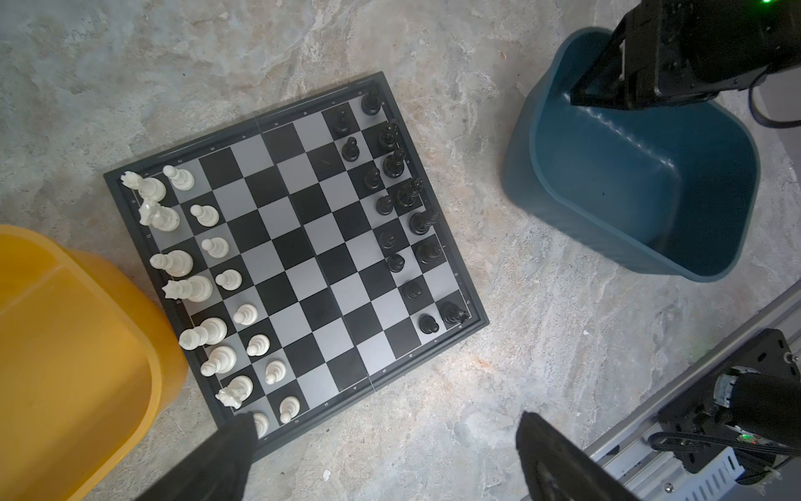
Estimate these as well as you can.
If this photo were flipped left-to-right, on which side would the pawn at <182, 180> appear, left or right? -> Right.
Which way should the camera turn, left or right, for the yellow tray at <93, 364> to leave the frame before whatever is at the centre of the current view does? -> Right.
